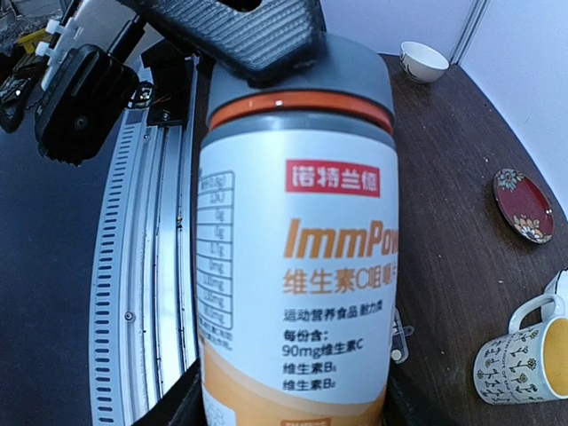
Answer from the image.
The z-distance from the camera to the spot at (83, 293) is 29.3 centimetres.
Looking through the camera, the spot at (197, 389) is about 7.7 centimetres away.
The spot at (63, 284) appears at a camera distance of 29.3 centimetres.
